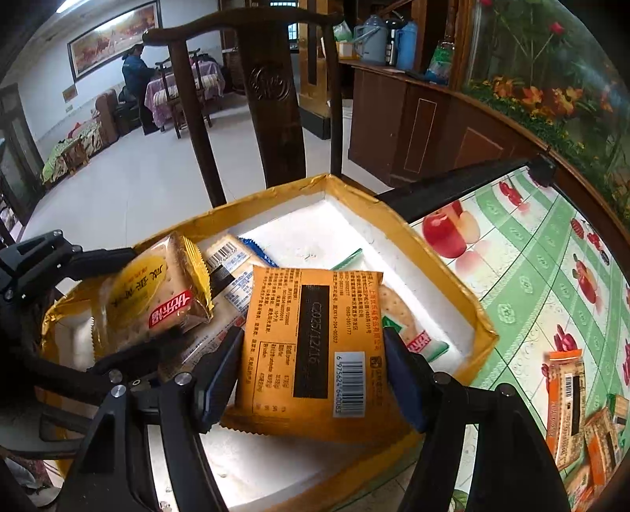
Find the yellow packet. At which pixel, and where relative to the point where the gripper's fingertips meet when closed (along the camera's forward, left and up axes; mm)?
(154, 292), offset (-14, 90, 22)

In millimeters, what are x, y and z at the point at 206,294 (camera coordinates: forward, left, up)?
(122, 58, -15)

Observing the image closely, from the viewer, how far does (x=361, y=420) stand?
0.089 meters

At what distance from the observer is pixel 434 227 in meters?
0.212

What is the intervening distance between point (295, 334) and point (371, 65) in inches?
61.08

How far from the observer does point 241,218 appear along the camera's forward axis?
0.183 m

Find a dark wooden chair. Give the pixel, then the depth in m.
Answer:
(268, 91), 0.406 m

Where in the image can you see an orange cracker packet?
[311,347]

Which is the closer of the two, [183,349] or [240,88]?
[183,349]

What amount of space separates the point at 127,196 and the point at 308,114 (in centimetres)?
172.7

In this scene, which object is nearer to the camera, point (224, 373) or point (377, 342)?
point (224, 373)

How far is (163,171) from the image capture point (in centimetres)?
169.9

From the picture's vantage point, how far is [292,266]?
17.8cm

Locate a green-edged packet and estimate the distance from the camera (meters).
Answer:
[410,331], 0.137 meters

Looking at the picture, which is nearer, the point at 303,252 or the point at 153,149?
the point at 303,252

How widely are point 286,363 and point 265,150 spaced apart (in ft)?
1.610

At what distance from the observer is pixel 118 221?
4.455 feet

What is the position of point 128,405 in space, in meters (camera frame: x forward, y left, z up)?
(0.055, 0.063, -0.048)

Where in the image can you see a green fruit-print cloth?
(551, 276)

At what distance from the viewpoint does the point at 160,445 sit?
0.100 metres

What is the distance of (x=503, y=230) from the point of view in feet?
0.742

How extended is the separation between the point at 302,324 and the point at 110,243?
1796 millimetres
